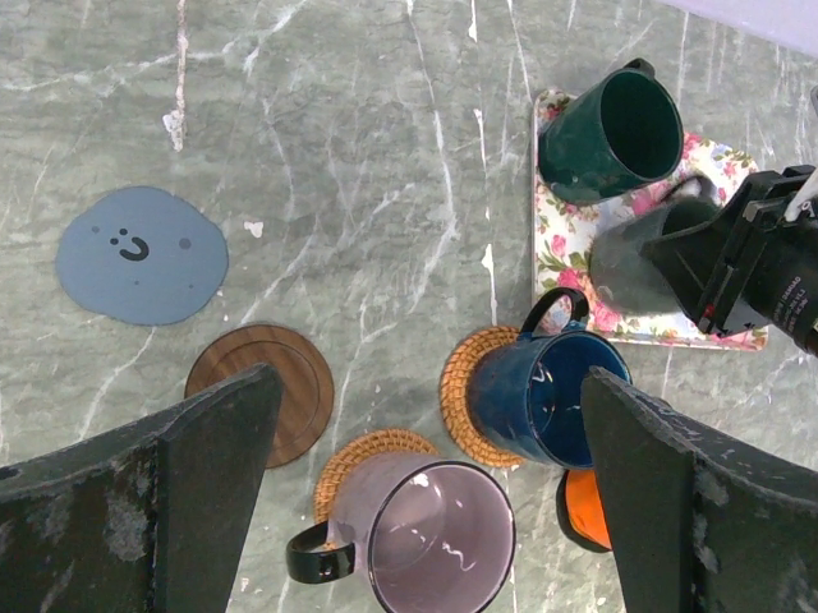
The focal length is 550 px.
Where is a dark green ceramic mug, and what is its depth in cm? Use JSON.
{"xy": [633, 141], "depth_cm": 46.2}
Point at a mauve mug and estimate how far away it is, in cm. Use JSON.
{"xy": [418, 530], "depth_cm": 37.7}
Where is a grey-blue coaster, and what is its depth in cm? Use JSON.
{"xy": [145, 252], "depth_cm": 32.8}
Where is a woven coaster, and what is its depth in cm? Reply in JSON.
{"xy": [486, 339], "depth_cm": 42.6}
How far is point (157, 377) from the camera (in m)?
0.326
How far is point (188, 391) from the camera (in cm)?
32.8
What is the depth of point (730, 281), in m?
0.313
